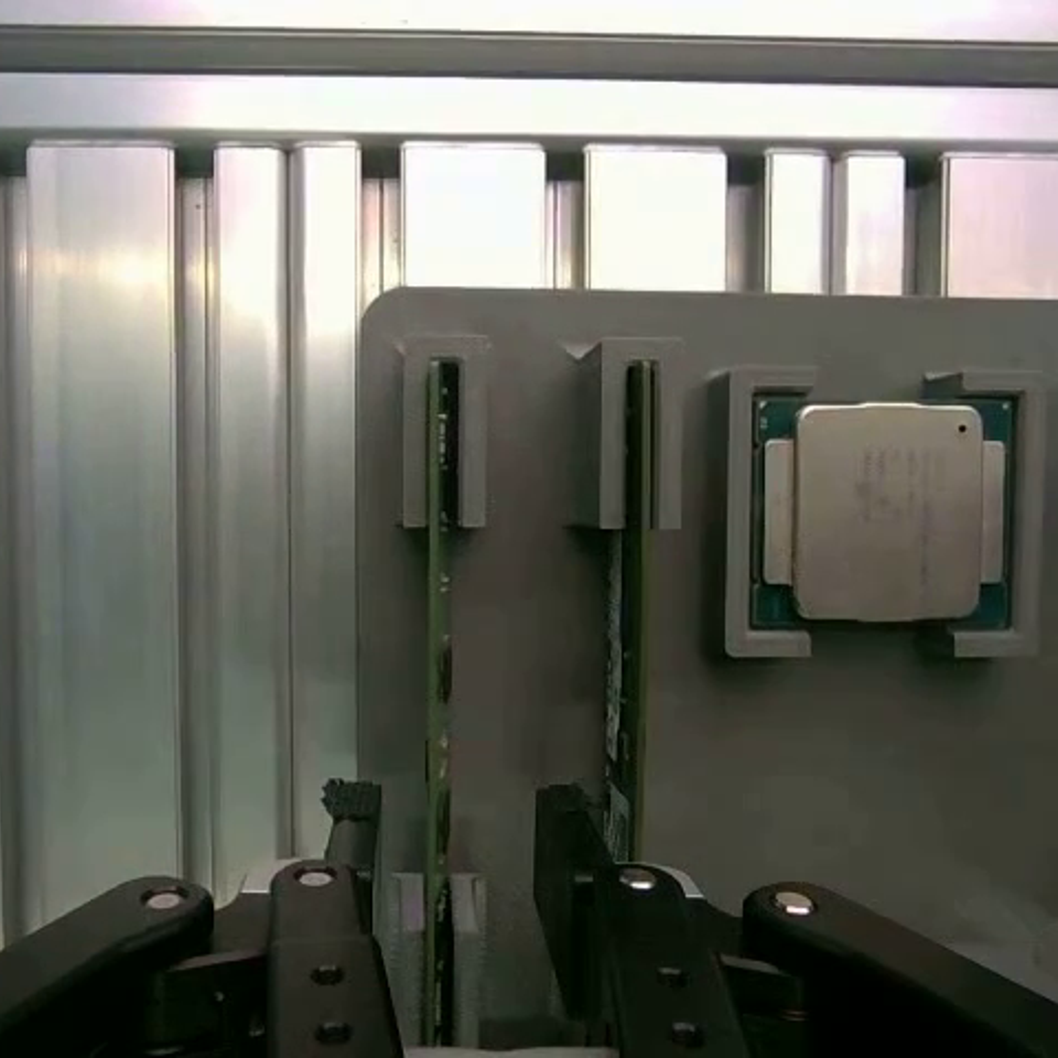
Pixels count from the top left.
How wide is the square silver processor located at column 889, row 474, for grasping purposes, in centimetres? 3.8 cm
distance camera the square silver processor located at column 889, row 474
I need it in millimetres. 170 mm
